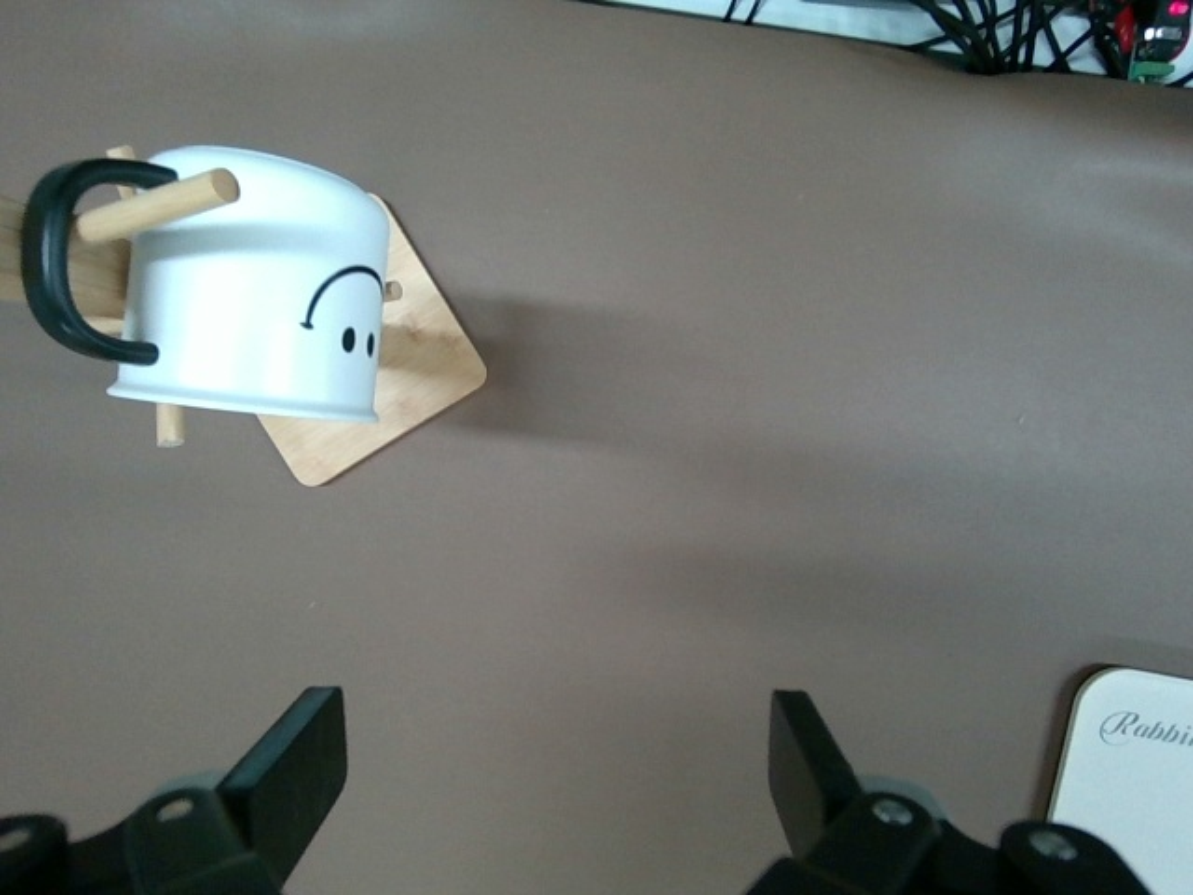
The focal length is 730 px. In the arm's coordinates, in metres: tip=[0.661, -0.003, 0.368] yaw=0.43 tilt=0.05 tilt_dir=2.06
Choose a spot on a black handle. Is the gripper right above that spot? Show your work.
Black handle: at (60, 191)
Spot straight below the gripper: (591, 522)
Gap right in the image ≈ -0.145 m
Gap up in the image ≈ 0.141 m
Image right, in the arm's axes = (cos(yaw), sin(yaw)) = (cos(0.43), sin(0.43)) = (0.909, 0.417)
Image up, in the arm's axes = (-sin(yaw), cos(yaw)) = (-0.417, 0.909)
Move = gap right · image right + gap up · image up = -0.145 · (0.909, 0.417) + 0.141 · (-0.417, 0.909) = (-0.191, 0.068) m
New position = tip + move = (0.661, -0.003) + (-0.191, 0.068) = (0.470, 0.065) m
Length of the move = √((-0.191)² + 0.068²) = 0.203 m
Lined up (within 0.02 m)? 0.203 ≥ 0.02, so no
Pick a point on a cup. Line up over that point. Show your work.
Cup: at (254, 299)
Spot straight below the gripper: (591, 522)
Gap right in the image ≈ -0.105 m
Gap up in the image ≈ 0.114 m
Image right, in the arm's axes = (cos(yaw), sin(yaw)) = (cos(0.43), sin(0.43)) = (0.909, 0.417)
Image up, in the arm's axes = (-sin(yaw), cos(yaw)) = (-0.417, 0.909)
Move = gap right · image right + gap up · image up = -0.105 · (0.909, 0.417) + 0.114 · (-0.417, 0.909) = (-0.143, 0.060) m
New position = tip + move = (0.661, -0.003) + (-0.143, 0.060) = (0.518, 0.057) m
Length of the move = √((-0.143)² + 0.060²) = 0.155 m
Lined up already (within 0.02 m)? 0.155 ≥ 0.02, so no
